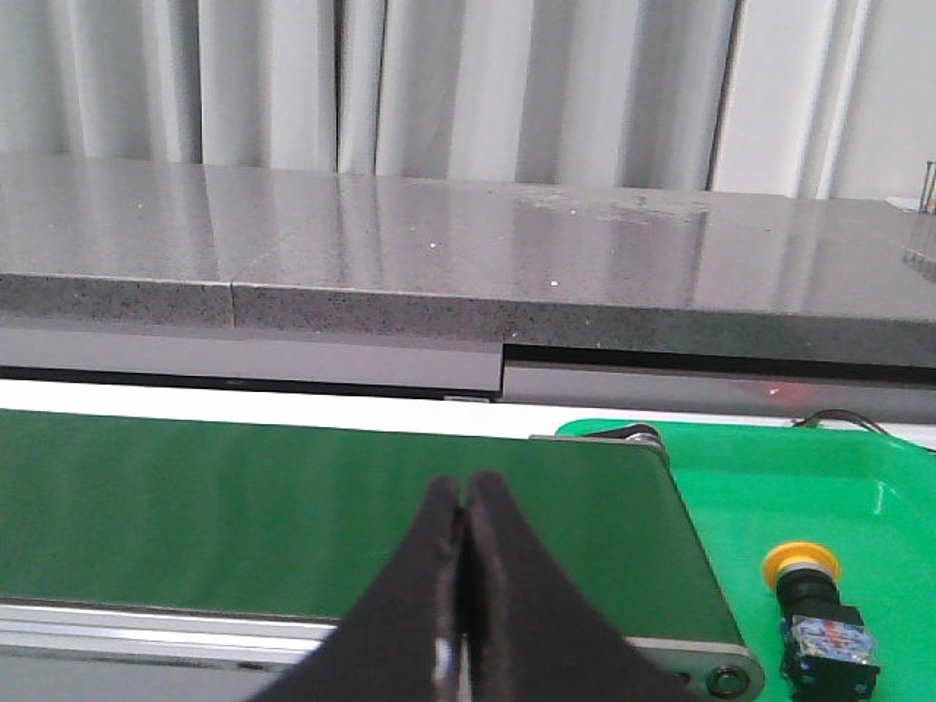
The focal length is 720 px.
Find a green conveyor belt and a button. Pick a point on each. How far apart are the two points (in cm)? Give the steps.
Green conveyor belt: at (293, 512), depth ≈ 33.8 cm
Button: at (821, 610), depth ≈ 34.9 cm
Gap across the image ≈ 25.6 cm
Depth gap = 34.9 − 33.8 = 1.1 cm
Total distance = √(gap across the image² + depth gap²) = √(25.6² + 1.1²) = 25.6 cm
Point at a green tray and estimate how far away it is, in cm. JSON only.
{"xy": [863, 506], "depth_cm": 48.4}
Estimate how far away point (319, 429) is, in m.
0.413
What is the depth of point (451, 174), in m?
1.176
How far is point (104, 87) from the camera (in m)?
1.134
